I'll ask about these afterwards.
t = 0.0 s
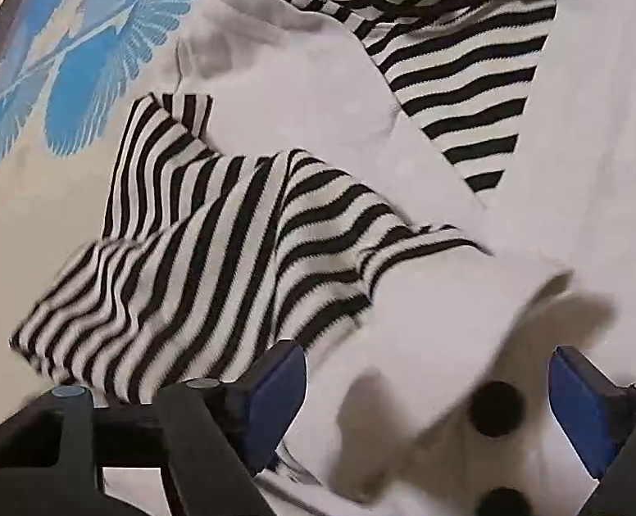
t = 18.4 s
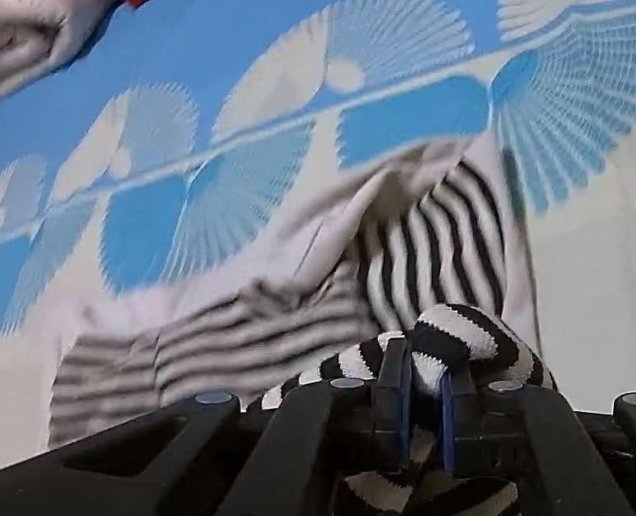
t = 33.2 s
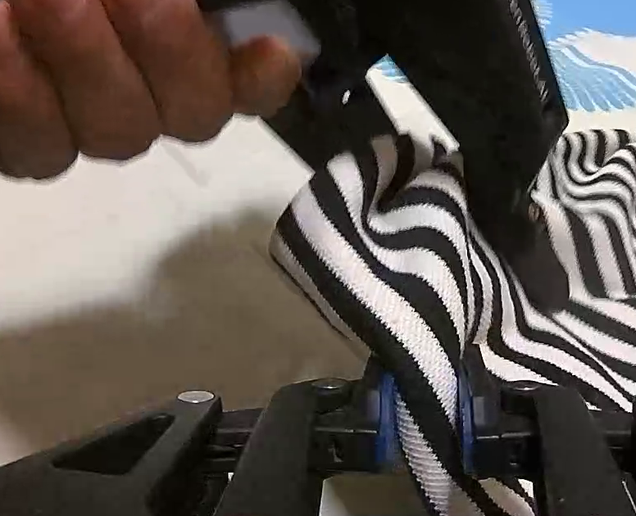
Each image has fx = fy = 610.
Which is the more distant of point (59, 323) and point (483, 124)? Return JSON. {"value": "point (59, 323)"}
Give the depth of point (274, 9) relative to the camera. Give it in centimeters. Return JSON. {"value_cm": 16.1}
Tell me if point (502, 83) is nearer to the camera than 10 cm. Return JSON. {"value": false}
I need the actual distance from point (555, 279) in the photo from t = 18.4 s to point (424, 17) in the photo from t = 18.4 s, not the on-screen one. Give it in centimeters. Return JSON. {"value_cm": 29.4}
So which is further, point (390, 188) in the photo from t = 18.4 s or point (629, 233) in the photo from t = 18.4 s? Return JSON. {"value": "point (390, 188) in the photo from t = 18.4 s"}
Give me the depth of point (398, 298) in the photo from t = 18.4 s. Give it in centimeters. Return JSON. {"value_cm": 36.6}
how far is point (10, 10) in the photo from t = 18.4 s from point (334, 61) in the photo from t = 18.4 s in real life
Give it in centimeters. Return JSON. {"value_cm": 66.9}
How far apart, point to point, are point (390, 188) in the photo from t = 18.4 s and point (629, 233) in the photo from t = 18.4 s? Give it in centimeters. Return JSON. {"value_cm": 15.4}
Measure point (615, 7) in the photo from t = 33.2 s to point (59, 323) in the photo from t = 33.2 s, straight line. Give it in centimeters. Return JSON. {"value_cm": 66.9}
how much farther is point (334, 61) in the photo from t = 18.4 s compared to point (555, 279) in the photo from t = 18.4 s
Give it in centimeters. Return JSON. {"value_cm": 21.8}
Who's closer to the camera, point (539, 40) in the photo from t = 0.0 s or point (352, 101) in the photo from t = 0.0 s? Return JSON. {"value": "point (539, 40) in the photo from t = 0.0 s"}
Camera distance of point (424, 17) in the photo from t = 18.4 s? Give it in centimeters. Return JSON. {"value_cm": 51.4}
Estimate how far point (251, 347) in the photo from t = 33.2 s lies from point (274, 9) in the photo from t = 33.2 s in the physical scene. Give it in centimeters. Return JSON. {"value_cm": 16.6}
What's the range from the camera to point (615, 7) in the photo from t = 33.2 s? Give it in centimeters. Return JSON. {"value_cm": 62.3}
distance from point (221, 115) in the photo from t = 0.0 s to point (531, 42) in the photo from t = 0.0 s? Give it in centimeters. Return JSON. {"value_cm": 20.5}
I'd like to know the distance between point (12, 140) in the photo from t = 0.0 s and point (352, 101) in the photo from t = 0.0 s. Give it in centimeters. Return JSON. {"value_cm": 53.9}
